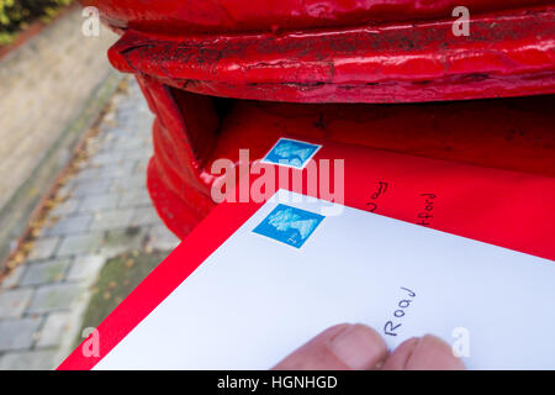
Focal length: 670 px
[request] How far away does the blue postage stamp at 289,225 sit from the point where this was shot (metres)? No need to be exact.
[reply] 0.26 m
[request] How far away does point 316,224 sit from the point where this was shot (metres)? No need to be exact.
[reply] 0.26 m
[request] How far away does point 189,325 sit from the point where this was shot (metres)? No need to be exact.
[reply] 0.23 m
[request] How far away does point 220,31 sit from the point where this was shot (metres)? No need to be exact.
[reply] 0.26 m
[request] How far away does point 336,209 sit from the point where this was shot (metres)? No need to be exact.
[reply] 0.27 m
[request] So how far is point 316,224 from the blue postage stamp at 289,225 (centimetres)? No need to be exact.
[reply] 1 cm
